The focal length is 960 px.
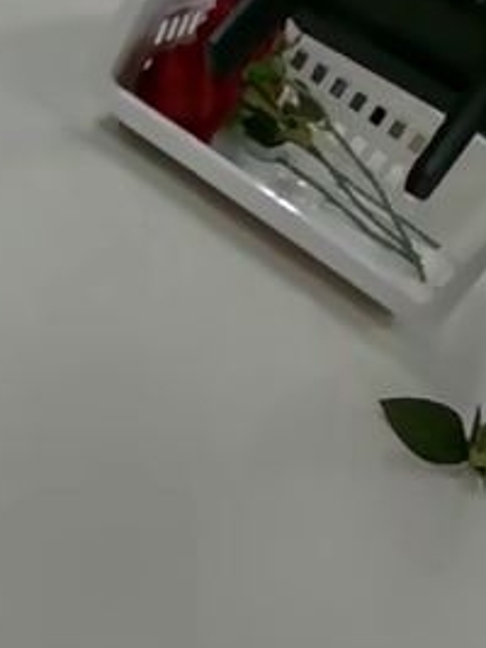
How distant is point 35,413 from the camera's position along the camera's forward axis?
20.61 inches

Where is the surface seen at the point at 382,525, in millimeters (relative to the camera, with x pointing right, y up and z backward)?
(88, -128, -598)

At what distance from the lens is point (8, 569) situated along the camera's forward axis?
17.39 inches

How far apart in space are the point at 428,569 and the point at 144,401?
20.4 cm

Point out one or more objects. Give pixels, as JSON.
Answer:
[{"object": "red flowers", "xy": [193, 76]}]

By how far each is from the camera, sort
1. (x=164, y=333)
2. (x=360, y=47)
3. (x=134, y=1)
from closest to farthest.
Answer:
1. (x=360, y=47)
2. (x=164, y=333)
3. (x=134, y=1)

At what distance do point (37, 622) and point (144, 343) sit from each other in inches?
8.92

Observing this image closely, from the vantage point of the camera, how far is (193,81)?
82.8cm

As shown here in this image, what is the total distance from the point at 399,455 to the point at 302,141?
0.397 metres

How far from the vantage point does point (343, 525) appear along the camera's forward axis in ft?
1.900

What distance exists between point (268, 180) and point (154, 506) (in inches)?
17.64

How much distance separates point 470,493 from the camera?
672 mm

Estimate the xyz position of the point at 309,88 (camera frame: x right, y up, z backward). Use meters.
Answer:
(0.071, 0.247, -0.998)

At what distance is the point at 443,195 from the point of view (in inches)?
37.31

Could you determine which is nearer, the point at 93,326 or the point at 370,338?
the point at 93,326

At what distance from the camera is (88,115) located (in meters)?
0.822

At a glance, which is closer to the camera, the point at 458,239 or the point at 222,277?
the point at 222,277

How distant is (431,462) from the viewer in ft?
2.221
